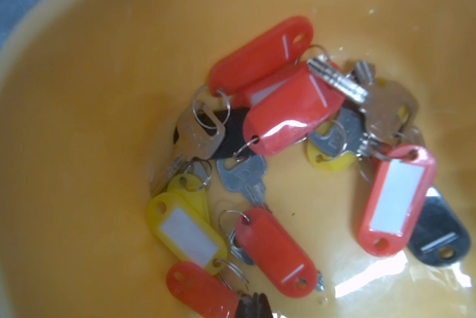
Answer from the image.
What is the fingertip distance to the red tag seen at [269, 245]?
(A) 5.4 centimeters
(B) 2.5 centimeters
(B) 2.5 centimeters
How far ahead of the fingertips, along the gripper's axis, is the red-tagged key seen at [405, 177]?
1.8 centimeters
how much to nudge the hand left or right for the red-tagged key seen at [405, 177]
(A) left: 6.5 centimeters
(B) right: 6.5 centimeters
(B) right: 6.5 centimeters
